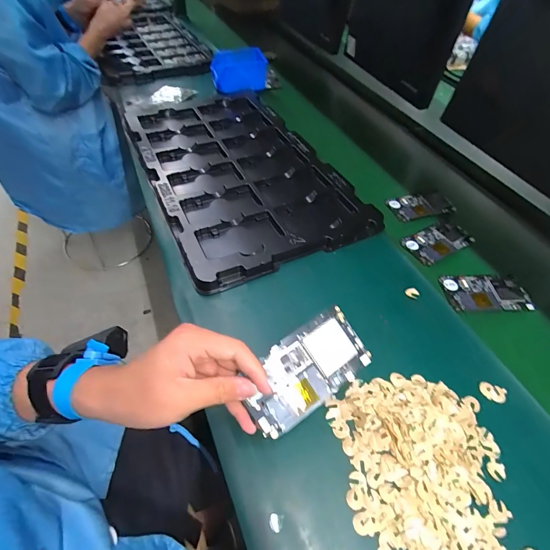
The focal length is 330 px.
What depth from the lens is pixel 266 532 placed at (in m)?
0.306

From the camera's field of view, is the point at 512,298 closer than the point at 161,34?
Yes

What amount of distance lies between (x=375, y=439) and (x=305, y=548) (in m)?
0.120

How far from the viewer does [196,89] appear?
2.823 feet

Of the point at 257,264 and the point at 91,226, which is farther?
the point at 91,226

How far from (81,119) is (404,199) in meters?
0.891

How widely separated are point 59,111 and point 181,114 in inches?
15.37

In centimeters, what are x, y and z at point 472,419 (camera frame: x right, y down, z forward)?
(22.2, 16.2, 36.9)

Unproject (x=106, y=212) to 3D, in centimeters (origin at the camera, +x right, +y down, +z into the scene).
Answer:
(-61.6, -22.8, 119.8)

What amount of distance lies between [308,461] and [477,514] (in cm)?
16.6

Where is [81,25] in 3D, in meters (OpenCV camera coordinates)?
(-0.528, -0.682, 0.898)

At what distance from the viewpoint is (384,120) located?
32.57 inches

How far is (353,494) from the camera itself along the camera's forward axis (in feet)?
1.058

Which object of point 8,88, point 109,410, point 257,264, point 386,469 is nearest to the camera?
point 109,410

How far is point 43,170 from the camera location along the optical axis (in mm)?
995

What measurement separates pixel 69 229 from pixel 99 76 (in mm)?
561

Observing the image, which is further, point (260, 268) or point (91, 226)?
point (91, 226)

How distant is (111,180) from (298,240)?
882 millimetres

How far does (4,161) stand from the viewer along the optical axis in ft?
3.407

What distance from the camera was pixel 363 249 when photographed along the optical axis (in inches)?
20.50

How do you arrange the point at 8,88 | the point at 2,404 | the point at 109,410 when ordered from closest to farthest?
1. the point at 109,410
2. the point at 2,404
3. the point at 8,88

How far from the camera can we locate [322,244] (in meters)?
0.527

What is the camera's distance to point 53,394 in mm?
287
